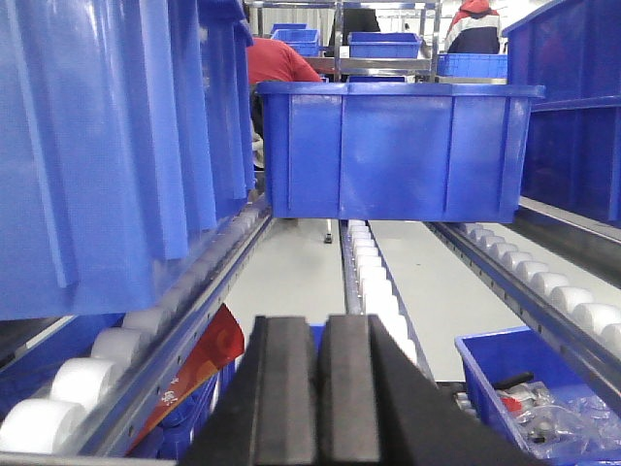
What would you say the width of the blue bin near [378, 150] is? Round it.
About 17 cm.
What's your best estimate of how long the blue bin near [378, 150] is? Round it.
Around 32 cm, longest side.
